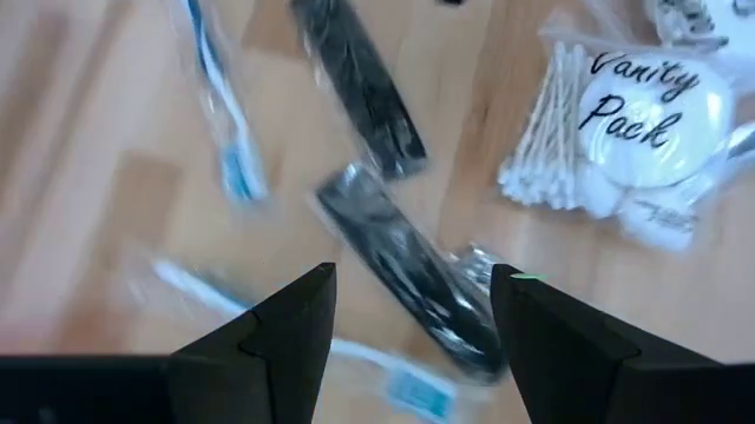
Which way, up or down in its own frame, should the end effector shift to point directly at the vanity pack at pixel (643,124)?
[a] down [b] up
b
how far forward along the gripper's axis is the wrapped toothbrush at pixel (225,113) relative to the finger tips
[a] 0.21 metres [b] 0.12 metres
b
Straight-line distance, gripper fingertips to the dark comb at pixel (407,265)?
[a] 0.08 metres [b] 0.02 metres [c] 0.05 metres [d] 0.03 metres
a
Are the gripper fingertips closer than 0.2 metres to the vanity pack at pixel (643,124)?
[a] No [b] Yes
b
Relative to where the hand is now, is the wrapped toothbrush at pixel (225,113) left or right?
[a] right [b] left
b
